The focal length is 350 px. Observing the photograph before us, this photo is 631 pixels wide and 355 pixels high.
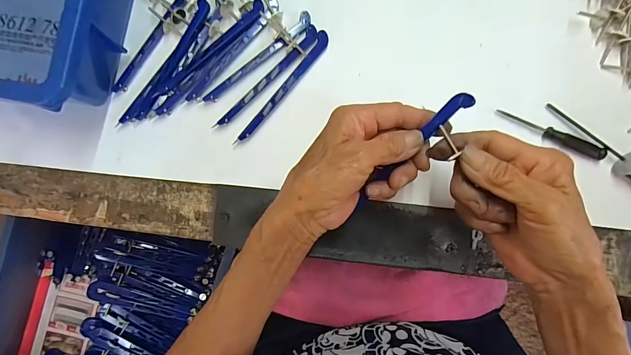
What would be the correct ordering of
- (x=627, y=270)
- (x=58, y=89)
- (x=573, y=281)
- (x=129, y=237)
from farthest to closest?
(x=129, y=237)
(x=627, y=270)
(x=58, y=89)
(x=573, y=281)

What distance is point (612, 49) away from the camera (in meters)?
0.302

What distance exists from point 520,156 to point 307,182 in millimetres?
137

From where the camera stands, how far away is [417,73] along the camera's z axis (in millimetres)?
311

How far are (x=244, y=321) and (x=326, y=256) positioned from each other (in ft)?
0.273

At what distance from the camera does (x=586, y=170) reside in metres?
0.297

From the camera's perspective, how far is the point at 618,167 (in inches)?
11.39

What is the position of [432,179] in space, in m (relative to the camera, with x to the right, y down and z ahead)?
(0.099, 0.002, 0.293)

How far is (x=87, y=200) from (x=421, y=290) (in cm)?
33.1

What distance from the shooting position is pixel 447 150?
23.7 centimetres

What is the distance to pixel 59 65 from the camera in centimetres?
24.3

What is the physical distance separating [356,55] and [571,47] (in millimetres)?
192

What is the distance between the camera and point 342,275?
0.342 meters

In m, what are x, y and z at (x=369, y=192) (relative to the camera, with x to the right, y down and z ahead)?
(0.039, 0.010, 0.247)

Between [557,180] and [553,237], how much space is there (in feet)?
0.122

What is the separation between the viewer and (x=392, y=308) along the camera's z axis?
0.351 metres

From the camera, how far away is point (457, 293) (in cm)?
36.4

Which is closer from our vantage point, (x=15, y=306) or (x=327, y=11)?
(x=327, y=11)

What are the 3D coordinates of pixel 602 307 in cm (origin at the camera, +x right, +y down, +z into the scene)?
(17.2, 7.8, 20.7)

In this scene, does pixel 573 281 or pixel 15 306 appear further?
pixel 15 306

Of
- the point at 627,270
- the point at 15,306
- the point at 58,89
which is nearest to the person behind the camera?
the point at 58,89

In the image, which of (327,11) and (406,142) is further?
(327,11)

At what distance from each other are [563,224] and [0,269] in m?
0.571
